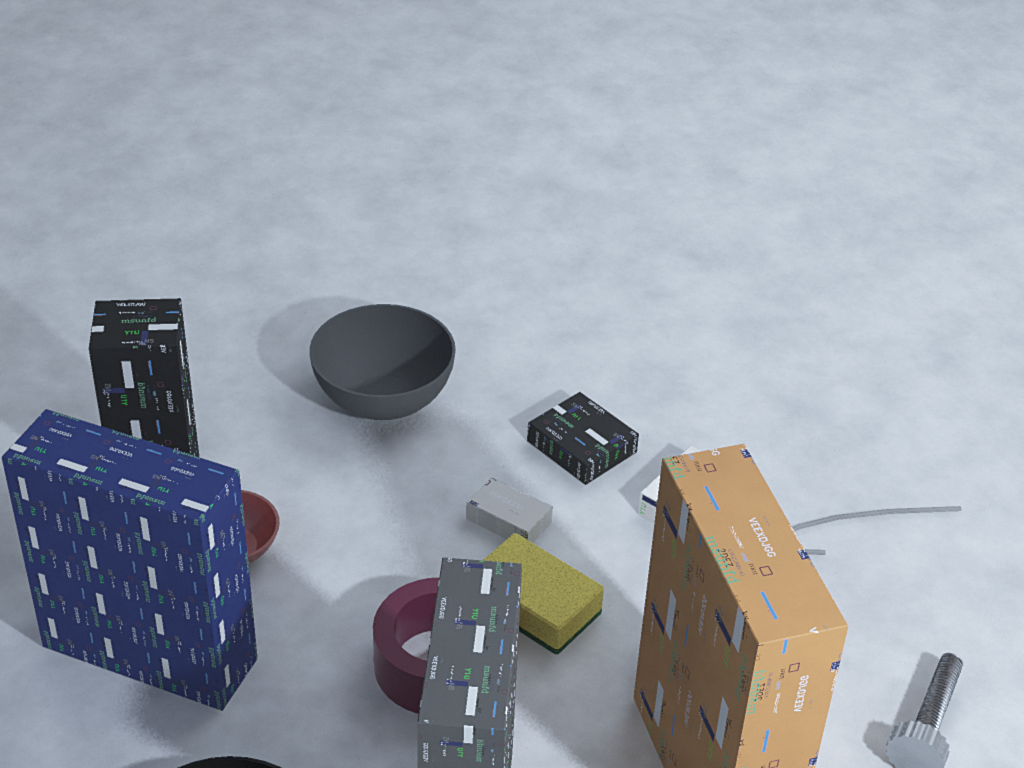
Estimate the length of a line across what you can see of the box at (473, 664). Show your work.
Real span: about 6.2 cm
Edges: (426, 662), (516, 666)
Apparent span = sqrt((516 - 426)^2 + (666 - 662)^2) = 90 px
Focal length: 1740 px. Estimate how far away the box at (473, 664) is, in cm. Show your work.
Distance from the camera = focal length * real span / apparent span = 1740 * 6.2 / 90 = 119.9 cm
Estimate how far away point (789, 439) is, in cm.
170.8
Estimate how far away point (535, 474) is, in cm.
165.9
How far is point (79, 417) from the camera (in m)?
1.699
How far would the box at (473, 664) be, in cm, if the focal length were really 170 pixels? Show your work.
Distance from the camera = focal length * real span / apparent span = 170 * 6.2 / 90 = 11.7 cm
